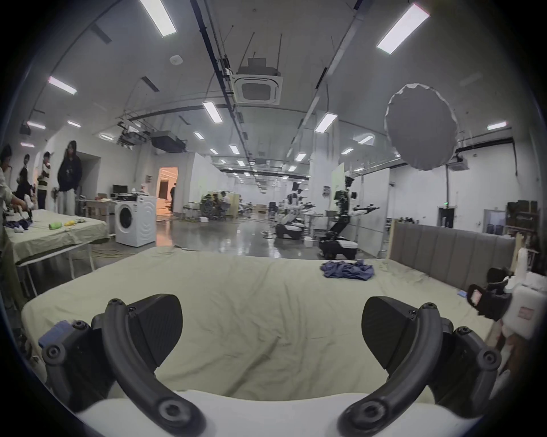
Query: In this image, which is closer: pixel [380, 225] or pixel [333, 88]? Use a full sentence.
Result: From the camera's viewpoint, the closer of pixel [380, 225] and pixel [333, 88] is pixel [380, 225].
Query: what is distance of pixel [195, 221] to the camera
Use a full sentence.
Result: The estimated depth of pixel [195, 221] from the camera is 19.3 ft.
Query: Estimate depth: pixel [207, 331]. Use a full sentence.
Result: The distance between the lens and pixel [207, 331] is 1.1 ft.
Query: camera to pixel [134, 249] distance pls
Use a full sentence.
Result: The range from the camera to pixel [134, 249] is 6.1 ft.
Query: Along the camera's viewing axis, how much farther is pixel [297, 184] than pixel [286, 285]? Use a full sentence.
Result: The depth gap between pixel [286, 285] and the farther pixel [297, 184] is 12.4 ft.
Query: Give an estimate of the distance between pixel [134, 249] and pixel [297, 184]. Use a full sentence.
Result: The 3D distance between pixel [134, 249] and pixel [297, 184] comes to 13.6 ft.
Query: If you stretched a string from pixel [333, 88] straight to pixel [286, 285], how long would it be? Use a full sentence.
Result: The 3D distance between pixel [333, 88] and pixel [286, 285] comes to 20.6 ft.
